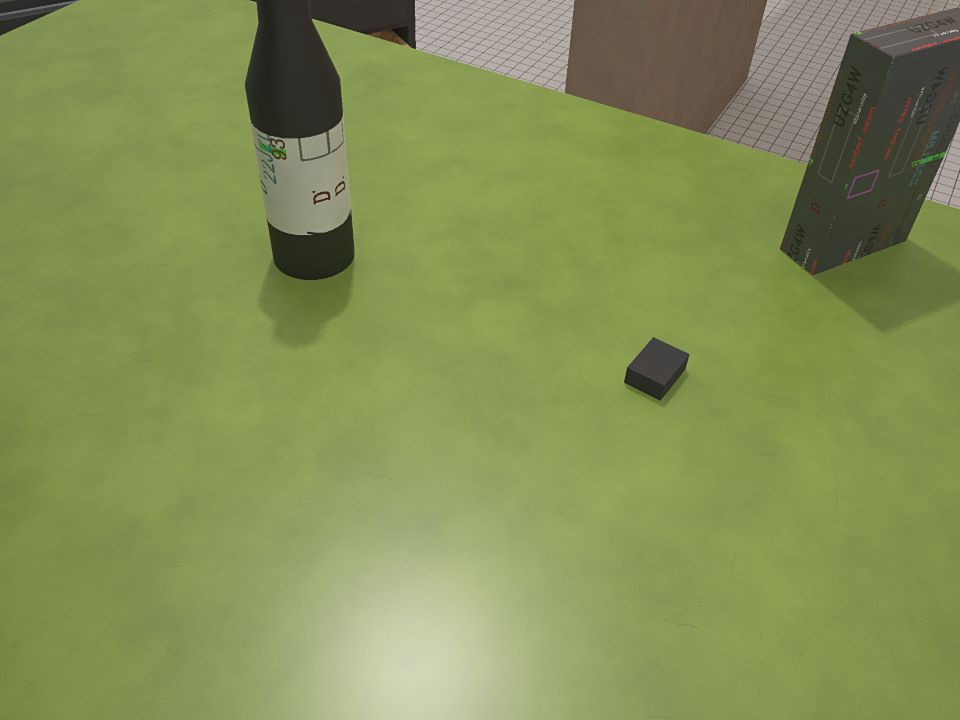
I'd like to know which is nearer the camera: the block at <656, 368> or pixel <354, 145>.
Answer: The block at <656, 368>, I think.
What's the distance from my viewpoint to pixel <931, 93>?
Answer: It's 59.0cm away.
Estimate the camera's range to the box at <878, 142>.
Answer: Close to 59.7cm.
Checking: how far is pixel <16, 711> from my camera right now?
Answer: It's 41.7cm away.
